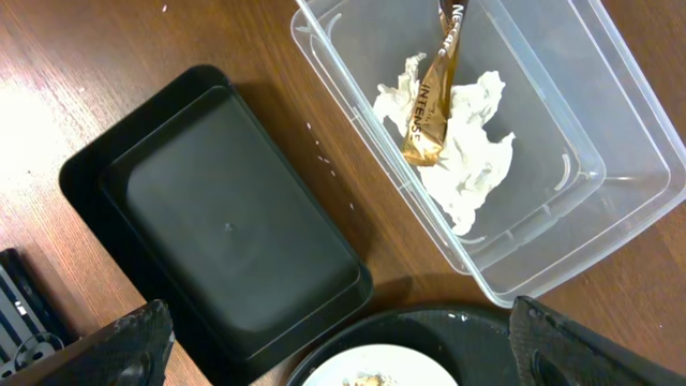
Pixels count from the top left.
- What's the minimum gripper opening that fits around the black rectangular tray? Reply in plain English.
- For the black rectangular tray, the width is 188mm.
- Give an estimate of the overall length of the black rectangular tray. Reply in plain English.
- The maximum extent of the black rectangular tray is roughly 281mm.
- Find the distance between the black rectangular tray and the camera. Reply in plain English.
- From the lens, the black rectangular tray is about 358mm away.
